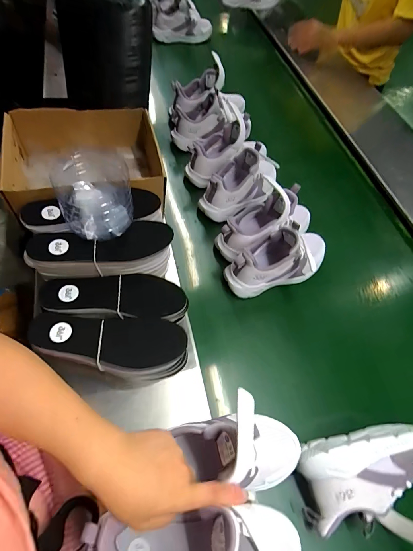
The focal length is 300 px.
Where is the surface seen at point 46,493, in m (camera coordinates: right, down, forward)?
(-0.172, 0.234, 0.322)

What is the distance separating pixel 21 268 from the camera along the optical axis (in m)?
1.059

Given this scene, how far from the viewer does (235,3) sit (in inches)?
41.78

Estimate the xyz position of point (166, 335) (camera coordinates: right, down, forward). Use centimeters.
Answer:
(-5.7, 8.5, 42.5)

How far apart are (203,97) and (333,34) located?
2.240 ft

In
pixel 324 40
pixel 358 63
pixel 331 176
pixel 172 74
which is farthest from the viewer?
pixel 358 63

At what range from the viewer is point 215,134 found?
26.59 inches

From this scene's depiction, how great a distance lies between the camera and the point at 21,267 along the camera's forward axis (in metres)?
1.062

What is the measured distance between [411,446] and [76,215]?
58.1 cm

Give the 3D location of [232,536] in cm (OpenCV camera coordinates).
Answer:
(2.3, 22.5, 25.8)

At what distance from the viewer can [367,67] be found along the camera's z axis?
47.54 inches

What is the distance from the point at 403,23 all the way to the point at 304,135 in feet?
1.872

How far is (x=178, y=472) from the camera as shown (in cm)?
27.6

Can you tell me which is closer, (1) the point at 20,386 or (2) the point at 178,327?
(1) the point at 20,386

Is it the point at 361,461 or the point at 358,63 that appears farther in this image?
the point at 358,63

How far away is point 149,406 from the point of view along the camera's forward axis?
0.450m

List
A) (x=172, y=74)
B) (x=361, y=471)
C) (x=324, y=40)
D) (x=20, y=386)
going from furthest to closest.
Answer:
(x=324, y=40)
(x=172, y=74)
(x=361, y=471)
(x=20, y=386)

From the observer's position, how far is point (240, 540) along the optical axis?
257mm

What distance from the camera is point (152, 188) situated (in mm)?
526

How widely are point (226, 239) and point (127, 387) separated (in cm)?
30.0

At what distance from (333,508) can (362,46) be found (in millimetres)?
1397

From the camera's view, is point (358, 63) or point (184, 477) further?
point (358, 63)

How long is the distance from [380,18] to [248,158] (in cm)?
91.5
